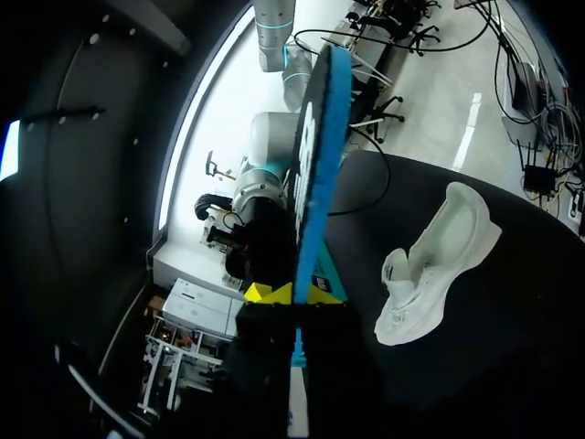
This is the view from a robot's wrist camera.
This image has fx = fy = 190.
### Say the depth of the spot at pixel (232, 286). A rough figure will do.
138 in

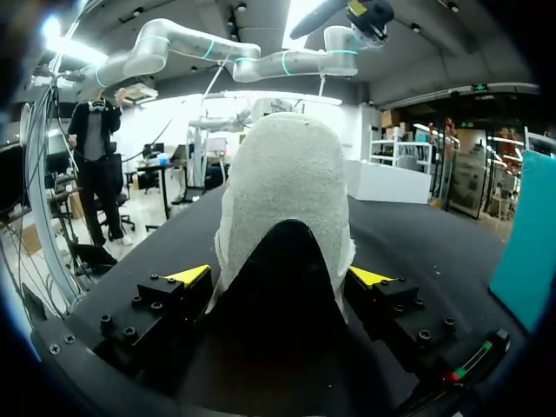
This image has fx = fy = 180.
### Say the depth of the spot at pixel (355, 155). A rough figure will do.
183 in

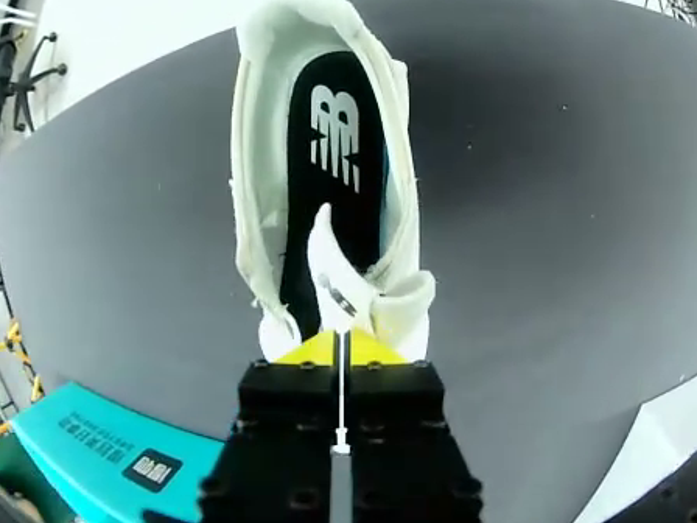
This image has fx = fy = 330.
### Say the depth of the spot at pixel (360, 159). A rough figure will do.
7 in

